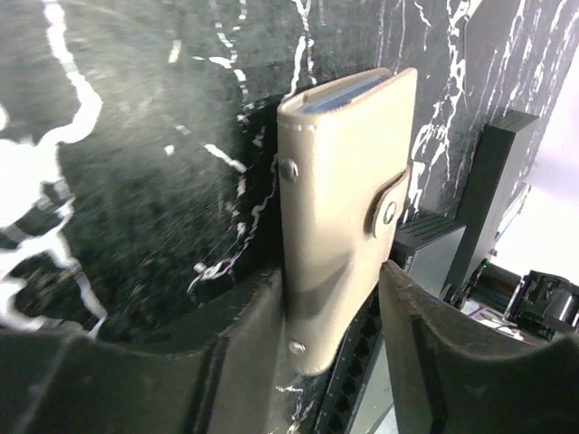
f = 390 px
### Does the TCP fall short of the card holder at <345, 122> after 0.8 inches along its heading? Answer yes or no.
No.

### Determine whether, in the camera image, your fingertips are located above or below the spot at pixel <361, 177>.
Below.

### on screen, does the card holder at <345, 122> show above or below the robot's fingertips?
Above.

